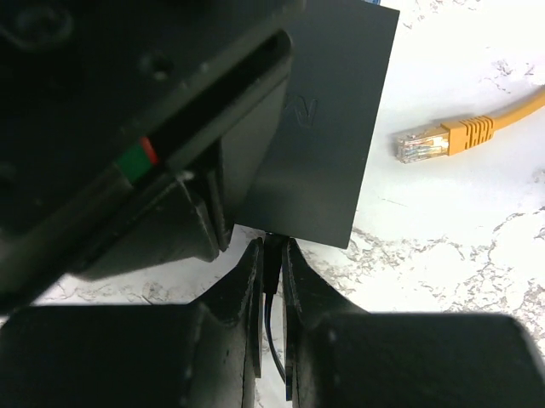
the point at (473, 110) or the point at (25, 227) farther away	the point at (473, 110)
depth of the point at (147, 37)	4 centimetres
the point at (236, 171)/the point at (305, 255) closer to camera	the point at (236, 171)
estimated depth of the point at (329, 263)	16 centimetres
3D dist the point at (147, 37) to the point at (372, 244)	14 centimetres
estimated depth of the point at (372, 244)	16 centimetres
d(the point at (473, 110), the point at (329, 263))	10 centimetres
